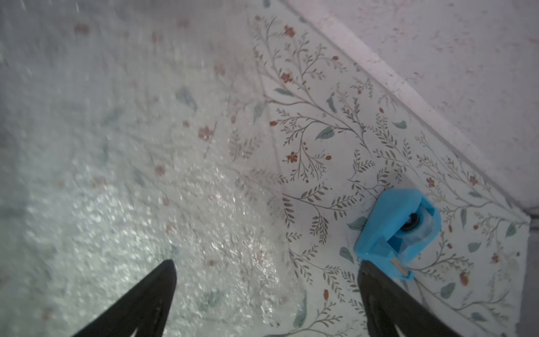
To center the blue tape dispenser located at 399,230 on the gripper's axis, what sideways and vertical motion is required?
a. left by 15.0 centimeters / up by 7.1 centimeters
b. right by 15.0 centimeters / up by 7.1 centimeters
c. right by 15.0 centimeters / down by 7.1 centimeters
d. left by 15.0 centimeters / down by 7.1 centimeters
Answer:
c. right by 15.0 centimeters / down by 7.1 centimeters
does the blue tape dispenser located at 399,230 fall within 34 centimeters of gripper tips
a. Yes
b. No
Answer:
a. Yes
